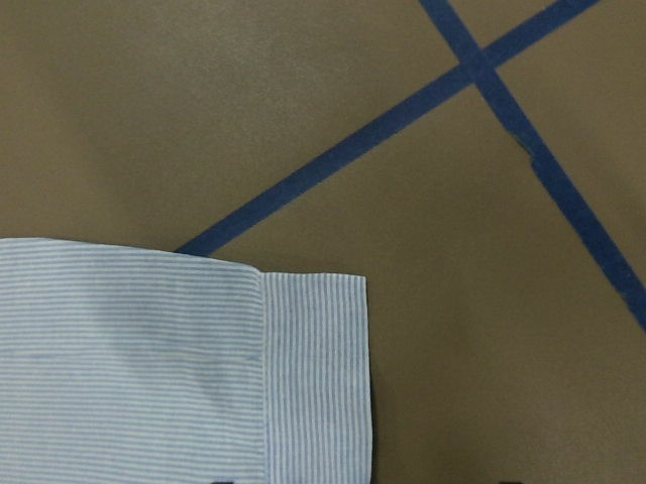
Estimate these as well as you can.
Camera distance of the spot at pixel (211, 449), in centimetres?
19.9 centimetres.
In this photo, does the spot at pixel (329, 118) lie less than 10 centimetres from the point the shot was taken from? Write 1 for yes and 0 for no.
0
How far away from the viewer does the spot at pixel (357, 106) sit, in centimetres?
20.0 centimetres.
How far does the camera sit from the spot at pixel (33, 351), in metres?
0.215 metres.
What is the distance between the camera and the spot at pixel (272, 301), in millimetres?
198 millimetres.
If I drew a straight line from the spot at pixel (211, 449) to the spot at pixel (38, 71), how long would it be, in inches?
7.5 inches.
